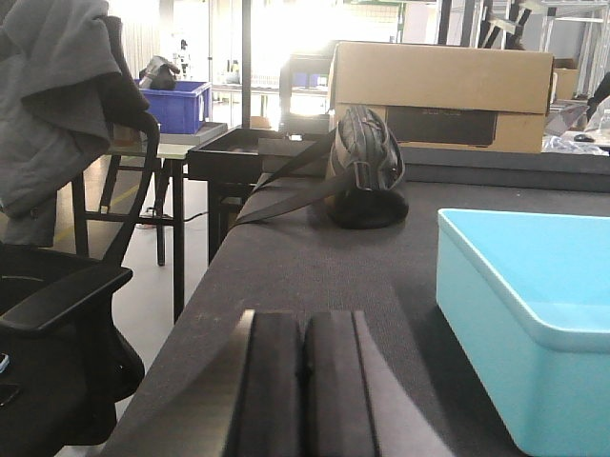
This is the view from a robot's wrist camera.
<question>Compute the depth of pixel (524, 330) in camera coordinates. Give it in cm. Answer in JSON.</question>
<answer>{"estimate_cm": 28.9}</answer>
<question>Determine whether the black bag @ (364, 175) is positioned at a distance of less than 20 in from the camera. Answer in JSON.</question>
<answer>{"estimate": false}</answer>
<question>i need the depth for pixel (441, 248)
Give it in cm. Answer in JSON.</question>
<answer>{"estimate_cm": 46.1}</answer>
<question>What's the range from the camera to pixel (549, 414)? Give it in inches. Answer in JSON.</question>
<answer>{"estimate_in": 11.1}</answer>
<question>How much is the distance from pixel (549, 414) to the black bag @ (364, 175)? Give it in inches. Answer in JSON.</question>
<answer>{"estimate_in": 17.7}</answer>
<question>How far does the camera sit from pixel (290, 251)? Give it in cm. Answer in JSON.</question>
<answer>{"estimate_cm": 62.6}</answer>
